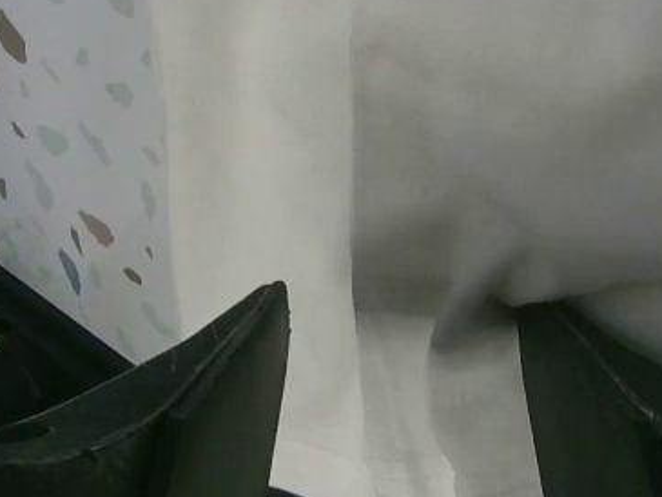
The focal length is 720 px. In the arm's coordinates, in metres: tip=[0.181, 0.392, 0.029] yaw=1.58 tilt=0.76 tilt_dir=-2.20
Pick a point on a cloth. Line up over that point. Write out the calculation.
Cloth: pixel (615, 42)
Going straight down, the gripper lands at: (436, 280)
Offset right in the image ≈ 0.034 m
Offset up in the image ≈ 0.057 m
Image right, in the arm's axes = (cos(yaw), sin(yaw)) = (cos(1.58), sin(1.58)) = (-0.009, 1.000)
Image up, in the arm's axes = (-sin(yaw), cos(yaw)) = (-1.000, -0.009)
Move = offset right · image right + offset up · image up = 0.034 · (-0.009, 1.000) + 0.057 · (-1.000, -0.009) = (-0.057, 0.033) m
Goal = tip + move = (0.181, 0.392) + (-0.057, 0.033) = (0.124, 0.425) m
Distance to move = √((-0.057)² + 0.033²) = 0.066 m
Lined up already (within 0.02 m)? 0.066 ≥ 0.02, so no
